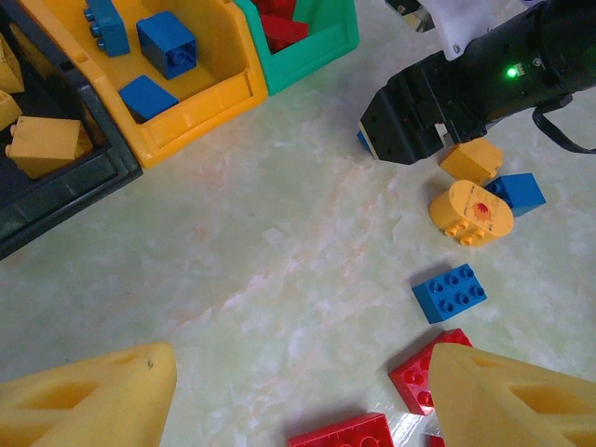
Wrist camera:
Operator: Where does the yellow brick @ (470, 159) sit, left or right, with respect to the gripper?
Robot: right
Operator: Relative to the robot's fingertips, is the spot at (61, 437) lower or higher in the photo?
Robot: lower
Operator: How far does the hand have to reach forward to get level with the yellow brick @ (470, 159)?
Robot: 253 millimeters
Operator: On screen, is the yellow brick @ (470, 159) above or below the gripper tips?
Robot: above
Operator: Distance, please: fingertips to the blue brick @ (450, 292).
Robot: 227 millimeters
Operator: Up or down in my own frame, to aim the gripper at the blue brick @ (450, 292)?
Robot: down
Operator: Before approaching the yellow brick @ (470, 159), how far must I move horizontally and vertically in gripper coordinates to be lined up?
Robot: 152 millimeters right / 39 millimeters down
